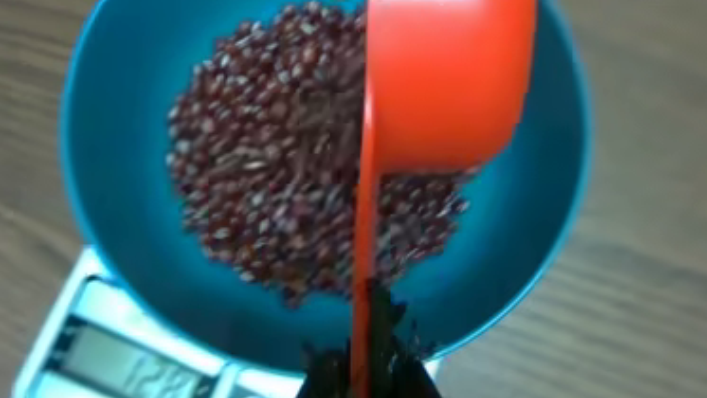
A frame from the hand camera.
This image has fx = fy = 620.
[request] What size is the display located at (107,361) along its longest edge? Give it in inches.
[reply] Around 2.0 inches, longest side.
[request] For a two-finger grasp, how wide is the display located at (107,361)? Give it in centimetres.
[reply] Maybe 2.0 centimetres.
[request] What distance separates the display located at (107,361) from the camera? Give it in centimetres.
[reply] 24.6 centimetres from the camera.
